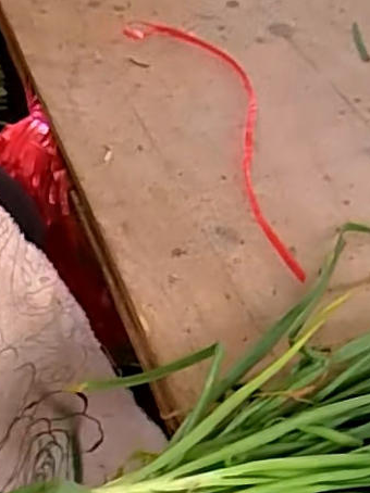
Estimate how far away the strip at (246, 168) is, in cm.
44.4
